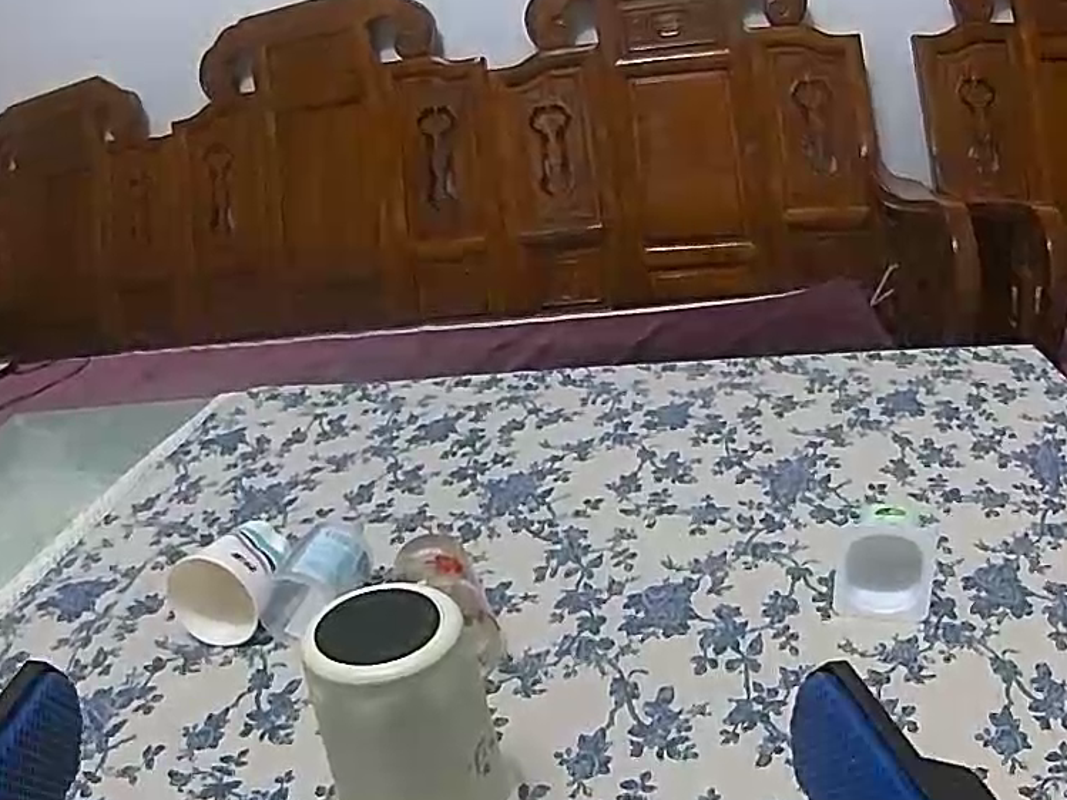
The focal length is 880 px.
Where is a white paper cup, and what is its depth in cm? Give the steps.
Pixel: (222, 584)
Opposite edges: (198, 640), (241, 525)
Span in pixels = sqrt((241 - 198)^2 + (640 - 525)^2) = 123 px
True span ≈ 8.9 cm
Distance = focal length * true span / span in pixels = 880 * 8.9 / 123 = 63.7 cm
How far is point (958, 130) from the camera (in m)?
1.318
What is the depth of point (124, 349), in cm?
193.5
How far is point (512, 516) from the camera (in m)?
0.697
